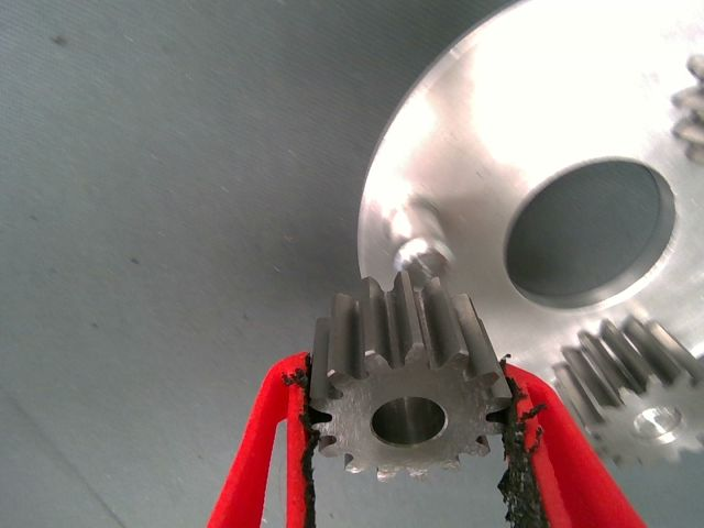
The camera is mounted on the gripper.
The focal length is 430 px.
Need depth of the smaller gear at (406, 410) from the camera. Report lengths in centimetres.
9.2 centimeters
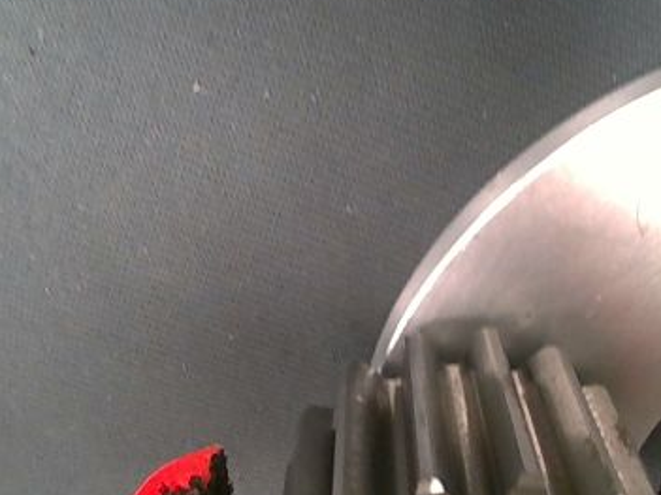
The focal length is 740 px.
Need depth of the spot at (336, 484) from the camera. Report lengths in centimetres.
7.7 centimeters
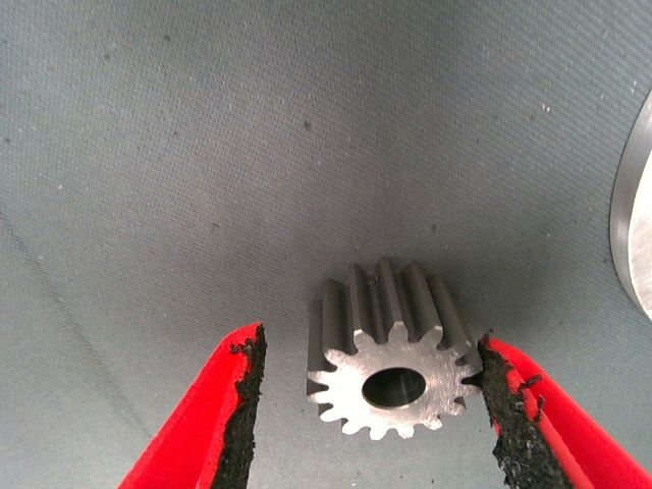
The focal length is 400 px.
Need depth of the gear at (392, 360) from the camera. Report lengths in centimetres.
8.5 centimeters
